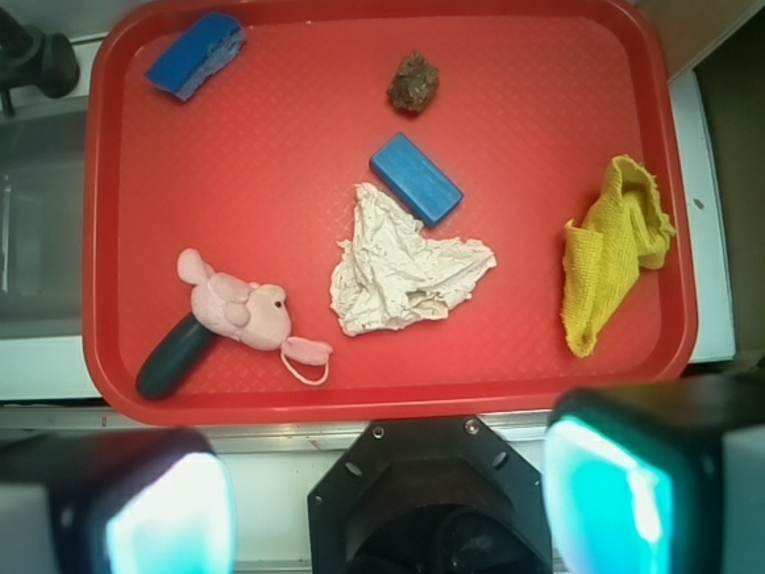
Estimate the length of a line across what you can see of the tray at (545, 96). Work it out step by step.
Real span ≈ 40.7 cm
Opposite edges: (84, 214), (683, 187)
Apparent span = √((683 - 84)² + (214 - 187)²) = 600 px
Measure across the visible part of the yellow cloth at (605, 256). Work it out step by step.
Real span ≈ 10.2 cm
Opposite edges: (561, 320), (656, 186)
Apparent span = √((656 - 561)² + (320 - 186)²) = 164 px
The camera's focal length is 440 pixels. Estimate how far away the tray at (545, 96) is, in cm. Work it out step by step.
Distance from the camera = focal length × real span / apparent span = 440 × 40.7 / 600 = 29.8 cm
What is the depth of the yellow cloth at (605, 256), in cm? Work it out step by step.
Distance from the camera = focal length × real span / apparent span = 440 × 10.2 / 164 = 27.4 cm
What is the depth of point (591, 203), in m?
0.30
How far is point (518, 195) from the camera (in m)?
0.30
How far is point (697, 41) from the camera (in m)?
0.26
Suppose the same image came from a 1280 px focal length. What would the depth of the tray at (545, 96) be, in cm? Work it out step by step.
Distance from the camera = focal length × real span / apparent span = 1280 × 40.7 / 600 = 86.8 cm
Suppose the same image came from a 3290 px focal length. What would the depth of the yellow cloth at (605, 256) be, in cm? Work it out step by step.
Distance from the camera = focal length × real span / apparent span = 3290 × 10.2 / 164 = 204.6 cm
